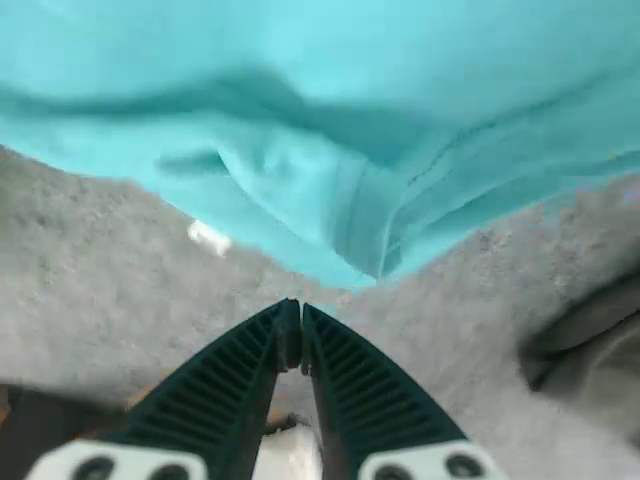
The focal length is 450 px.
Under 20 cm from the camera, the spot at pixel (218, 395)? yes
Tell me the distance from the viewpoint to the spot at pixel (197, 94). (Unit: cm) about 14.1 cm
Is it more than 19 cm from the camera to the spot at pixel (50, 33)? no
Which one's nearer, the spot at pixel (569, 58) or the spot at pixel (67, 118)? the spot at pixel (569, 58)
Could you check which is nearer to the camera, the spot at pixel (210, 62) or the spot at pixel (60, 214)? the spot at pixel (210, 62)
